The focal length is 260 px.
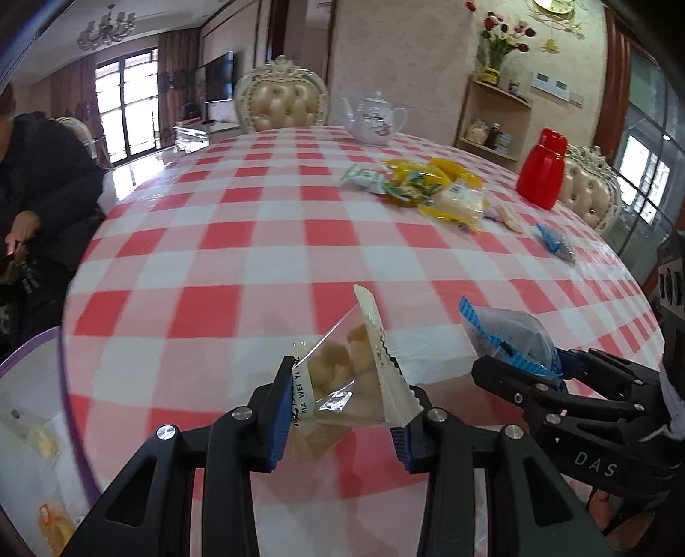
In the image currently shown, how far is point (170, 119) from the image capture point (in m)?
3.007

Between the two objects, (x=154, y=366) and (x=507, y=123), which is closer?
(x=154, y=366)

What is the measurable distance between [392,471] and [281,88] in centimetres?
144.5

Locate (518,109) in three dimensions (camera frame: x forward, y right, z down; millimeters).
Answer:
(889, 955, -989)

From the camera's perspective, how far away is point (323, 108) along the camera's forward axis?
1162 millimetres

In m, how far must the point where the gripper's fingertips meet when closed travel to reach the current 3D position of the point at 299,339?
0.054

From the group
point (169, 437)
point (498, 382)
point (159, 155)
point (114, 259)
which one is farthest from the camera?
point (159, 155)

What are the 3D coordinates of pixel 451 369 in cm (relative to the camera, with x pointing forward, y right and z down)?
(17.1, 8.0, 5.2)

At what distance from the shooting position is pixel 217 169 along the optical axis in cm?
41.1

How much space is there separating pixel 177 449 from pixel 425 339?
17.3cm

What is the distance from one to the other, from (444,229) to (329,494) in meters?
0.321

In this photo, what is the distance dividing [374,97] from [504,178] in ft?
1.583

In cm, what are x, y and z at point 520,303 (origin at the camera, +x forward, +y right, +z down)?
(23.2, 19.3, 0.7)

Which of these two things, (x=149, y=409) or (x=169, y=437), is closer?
(x=169, y=437)

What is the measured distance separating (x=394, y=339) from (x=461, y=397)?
0.064 metres

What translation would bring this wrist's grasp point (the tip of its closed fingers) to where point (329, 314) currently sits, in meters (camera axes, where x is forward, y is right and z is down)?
(0.066, -0.007, -0.021)

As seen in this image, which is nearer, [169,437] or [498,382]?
[169,437]

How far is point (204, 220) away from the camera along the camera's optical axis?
0.278 metres

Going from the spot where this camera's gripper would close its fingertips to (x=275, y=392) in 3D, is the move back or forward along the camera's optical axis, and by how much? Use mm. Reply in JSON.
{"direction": "back", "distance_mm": 43}

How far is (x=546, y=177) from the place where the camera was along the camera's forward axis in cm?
47.0

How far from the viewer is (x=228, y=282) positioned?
209 millimetres

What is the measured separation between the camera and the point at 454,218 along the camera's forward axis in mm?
319

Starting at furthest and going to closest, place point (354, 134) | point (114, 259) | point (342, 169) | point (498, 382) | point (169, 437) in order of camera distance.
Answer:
point (354, 134) > point (342, 169) > point (114, 259) > point (498, 382) > point (169, 437)

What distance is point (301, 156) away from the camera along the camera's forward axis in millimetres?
496

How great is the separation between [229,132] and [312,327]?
3002 mm

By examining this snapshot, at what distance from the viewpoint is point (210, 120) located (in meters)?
2.809

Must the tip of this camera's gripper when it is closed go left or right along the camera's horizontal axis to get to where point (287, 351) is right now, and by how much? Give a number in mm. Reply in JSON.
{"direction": "left", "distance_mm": 33}
